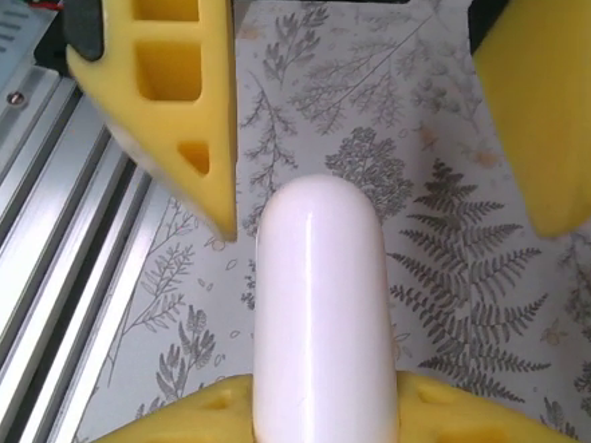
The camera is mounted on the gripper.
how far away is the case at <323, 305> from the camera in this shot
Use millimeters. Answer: 76
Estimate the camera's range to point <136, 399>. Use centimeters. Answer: 26.4
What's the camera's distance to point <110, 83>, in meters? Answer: 0.085
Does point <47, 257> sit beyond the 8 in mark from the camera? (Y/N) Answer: Y
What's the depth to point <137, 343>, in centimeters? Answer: 27.6
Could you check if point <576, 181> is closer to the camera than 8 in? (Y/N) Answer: Y
